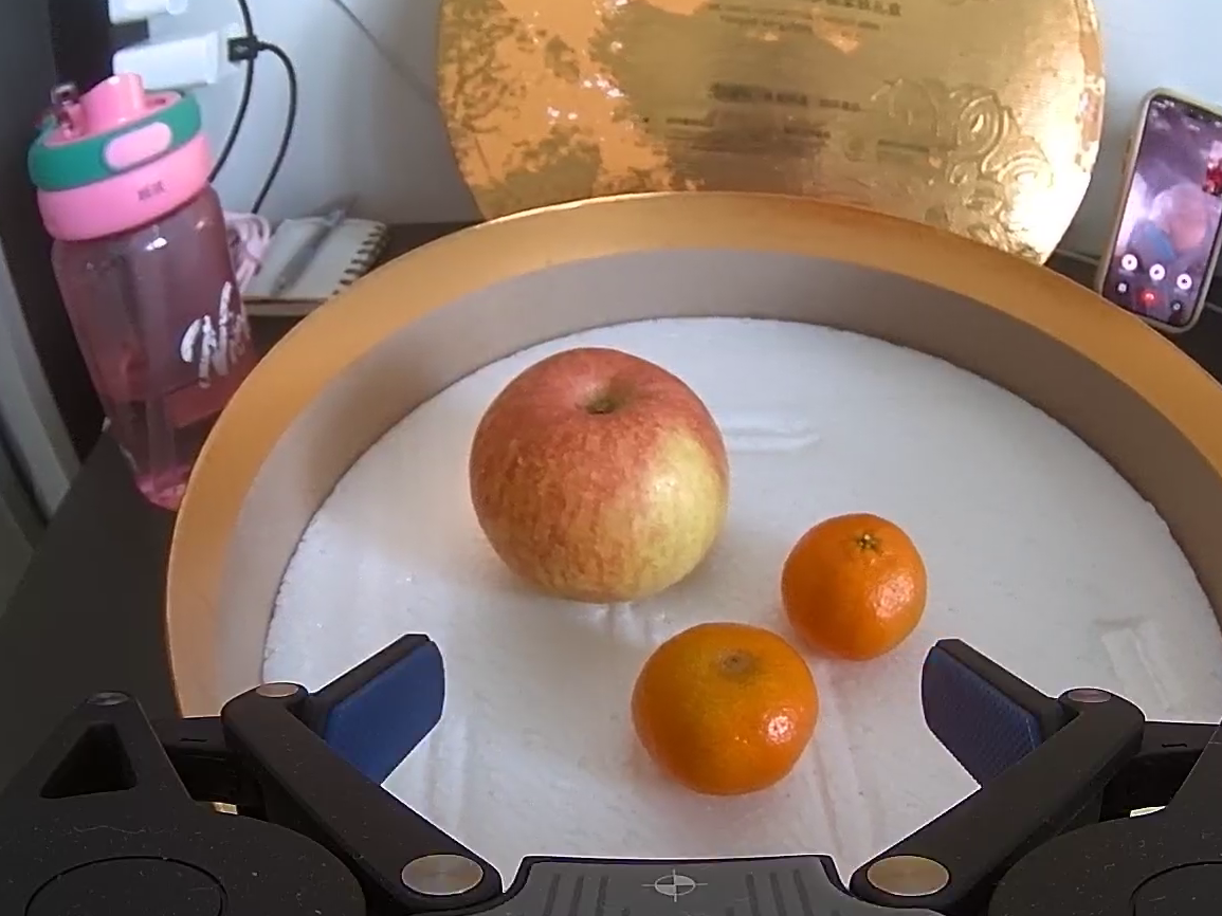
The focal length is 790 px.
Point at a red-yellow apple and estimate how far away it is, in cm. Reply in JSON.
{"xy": [599, 489], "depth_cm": 21.3}
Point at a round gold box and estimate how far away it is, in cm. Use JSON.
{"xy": [223, 457], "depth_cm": 20.5}
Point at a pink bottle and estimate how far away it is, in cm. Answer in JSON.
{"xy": [139, 288], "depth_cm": 22.7}
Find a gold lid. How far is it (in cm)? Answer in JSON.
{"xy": [773, 13], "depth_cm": 35.4}
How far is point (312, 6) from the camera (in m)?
0.401
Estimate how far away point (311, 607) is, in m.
0.242
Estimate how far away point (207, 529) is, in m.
0.189
